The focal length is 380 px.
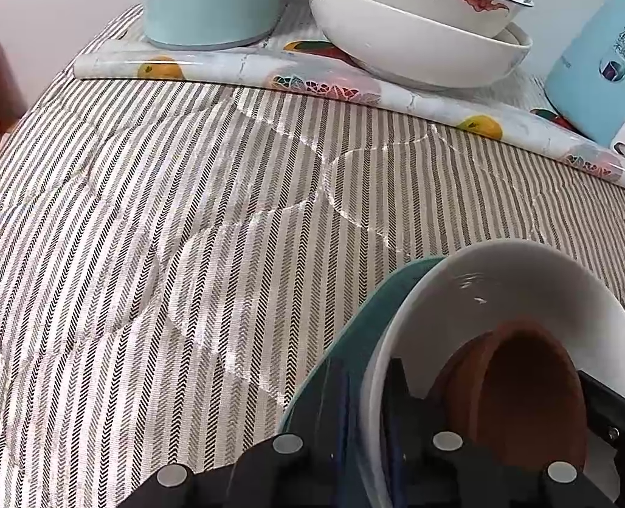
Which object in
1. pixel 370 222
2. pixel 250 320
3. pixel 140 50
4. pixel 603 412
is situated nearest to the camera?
pixel 603 412

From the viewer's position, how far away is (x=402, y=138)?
0.816 feet

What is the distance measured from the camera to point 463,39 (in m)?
0.20

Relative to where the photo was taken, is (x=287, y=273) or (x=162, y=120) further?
(x=162, y=120)

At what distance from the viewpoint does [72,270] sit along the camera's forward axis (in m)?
0.17

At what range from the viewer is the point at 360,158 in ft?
0.76

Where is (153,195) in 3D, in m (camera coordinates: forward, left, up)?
(0.197, 0.091, 0.034)

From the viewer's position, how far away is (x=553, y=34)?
0.33 m

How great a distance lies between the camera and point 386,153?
23.7 cm

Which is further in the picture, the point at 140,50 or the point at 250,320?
the point at 140,50

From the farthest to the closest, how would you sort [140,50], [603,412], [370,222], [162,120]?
[140,50] > [162,120] > [370,222] > [603,412]

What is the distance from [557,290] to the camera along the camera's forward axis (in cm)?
12.2

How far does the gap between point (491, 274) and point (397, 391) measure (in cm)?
6.1

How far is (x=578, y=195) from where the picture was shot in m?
0.26

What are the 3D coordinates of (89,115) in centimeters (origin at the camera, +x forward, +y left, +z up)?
(22.5, 16.5, 10.1)

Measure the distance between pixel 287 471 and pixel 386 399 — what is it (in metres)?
0.03

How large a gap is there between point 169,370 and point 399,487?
11.8cm

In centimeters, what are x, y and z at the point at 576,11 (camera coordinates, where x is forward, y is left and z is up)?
(29.6, -30.3, 30.6)

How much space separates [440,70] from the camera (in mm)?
227

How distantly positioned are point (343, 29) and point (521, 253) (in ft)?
0.66

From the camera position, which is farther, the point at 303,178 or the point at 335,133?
the point at 335,133

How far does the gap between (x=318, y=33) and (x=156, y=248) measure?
10.25 inches

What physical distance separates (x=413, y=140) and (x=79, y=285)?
230mm
